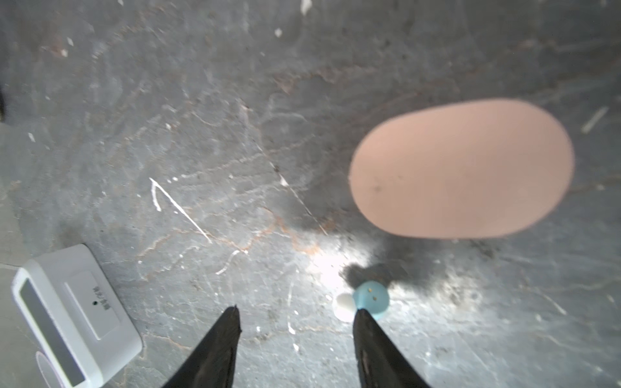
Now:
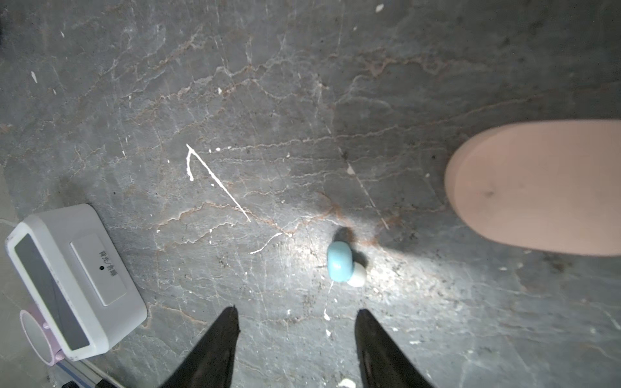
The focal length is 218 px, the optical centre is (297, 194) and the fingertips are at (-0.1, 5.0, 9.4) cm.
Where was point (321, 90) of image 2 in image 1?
[246, 112]
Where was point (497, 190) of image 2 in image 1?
[382, 184]
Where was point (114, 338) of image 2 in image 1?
[108, 371]
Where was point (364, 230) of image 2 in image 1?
[306, 239]
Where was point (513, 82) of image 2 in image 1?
[401, 79]
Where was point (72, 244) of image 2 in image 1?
[66, 283]
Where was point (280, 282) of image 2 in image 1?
[245, 299]
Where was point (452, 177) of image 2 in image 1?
[350, 177]
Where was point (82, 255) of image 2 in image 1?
[76, 293]
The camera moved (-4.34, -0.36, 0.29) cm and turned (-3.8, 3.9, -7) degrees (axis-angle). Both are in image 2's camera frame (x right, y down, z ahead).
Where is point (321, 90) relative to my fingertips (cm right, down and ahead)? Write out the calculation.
In image 1: (246, 112)
Lens distortion: small
Corrected for the turn = (246, 112) rotated by (3.8, -3.9, 7) degrees = (240, 87)
Disparity in x = 240 − 321 = -81 px
Pixels from centre = 240 − 297 = -57 px
Depth = (focal length × move right − pixels from centre × move ahead) / disparity = (218 × (-4.34) − (-57) × 0.29) / (-81) = (-946.12 − (-16.53)) / (-81) = -929.59 / (-81) = 11.5 cm
Right of the camera ≈ 1.3 cm
Down from the camera ≈ -5.2 cm
From the fingertips = (right, down, depth) − fingertips = (1.3, -5.2, 11.5) − (-0.1, 5.0, 9.4) = (1.4, -10.2, 2.1) cm
Is that point where the fingertips would close? no
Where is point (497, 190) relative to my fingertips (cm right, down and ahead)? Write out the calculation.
In image 1: (382, 184)
Lens distortion: small
Corrected for the turn = (382, 184) rotated by (3.8, -3.9, 7) degrees = (367, 179)
Disparity in x = 367 − 497 = -130 px
Pixels from centre = 367 − 297 = 70 px
Depth = (focal length × move right − pixels from centre × move ahead) / disparity = (218 × (-4.34) − 70 × 0.29) / (-130) = (-946.12 − 20.3) / (-130) = -966.42 / (-130) = 7.4 cm
Right of the camera = (x − centre x) × depth / focal length = (497 − 297) × 7.4 / 218 = 6.8 cm
Down from the camera = (y − centre y) × depth / focal length = (190 − 194) × 7.4 / 218 = -0.1 cm
From the fingertips = (right, down, depth) − fingertips = (6.8, -0.1, 7.4) − (-0.1, 5.0, 9.4) = (6.9, -5.1, -2.0) cm
Is that point where the fingertips would close? no
